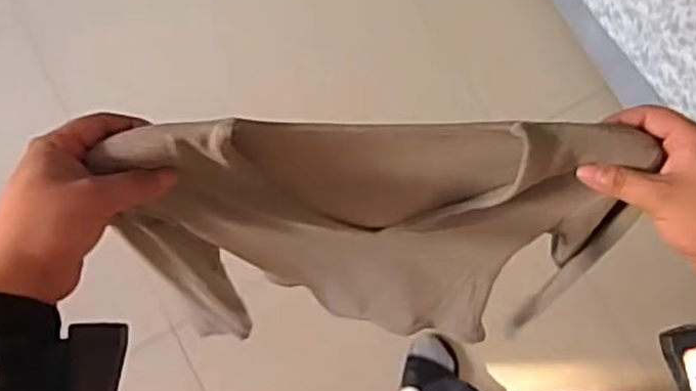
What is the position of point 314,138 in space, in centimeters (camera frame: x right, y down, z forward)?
(-2.3, -3.9, 51.4)

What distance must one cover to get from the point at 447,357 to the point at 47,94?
1.025 metres

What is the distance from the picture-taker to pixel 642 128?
1.650 ft

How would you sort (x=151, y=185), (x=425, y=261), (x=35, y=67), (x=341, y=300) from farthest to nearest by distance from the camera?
(x=35, y=67) → (x=341, y=300) → (x=425, y=261) → (x=151, y=185)

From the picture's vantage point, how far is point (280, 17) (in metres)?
1.897

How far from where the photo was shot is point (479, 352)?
1436mm

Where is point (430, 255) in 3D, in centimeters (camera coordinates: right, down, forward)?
(7.6, 5.6, 68.2)

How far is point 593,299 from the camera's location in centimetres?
141.4

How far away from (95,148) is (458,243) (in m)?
0.321

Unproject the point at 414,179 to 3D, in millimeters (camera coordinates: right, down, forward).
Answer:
(50, -12, 558)

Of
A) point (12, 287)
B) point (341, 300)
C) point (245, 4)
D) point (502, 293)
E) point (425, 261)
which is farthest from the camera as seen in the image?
point (245, 4)

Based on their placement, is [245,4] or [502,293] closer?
[502,293]

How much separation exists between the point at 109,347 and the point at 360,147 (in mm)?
212

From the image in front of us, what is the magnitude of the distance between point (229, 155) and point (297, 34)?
1430 mm

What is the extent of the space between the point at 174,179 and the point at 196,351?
1027 mm

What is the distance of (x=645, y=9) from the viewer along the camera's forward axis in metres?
1.228

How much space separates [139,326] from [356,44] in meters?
0.856

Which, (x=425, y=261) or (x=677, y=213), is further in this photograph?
(x=425, y=261)

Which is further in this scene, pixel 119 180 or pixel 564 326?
pixel 564 326

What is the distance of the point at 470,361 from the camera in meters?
1.436

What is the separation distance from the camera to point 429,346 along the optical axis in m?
1.415

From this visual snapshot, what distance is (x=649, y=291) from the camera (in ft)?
4.522

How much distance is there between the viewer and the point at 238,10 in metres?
1.885
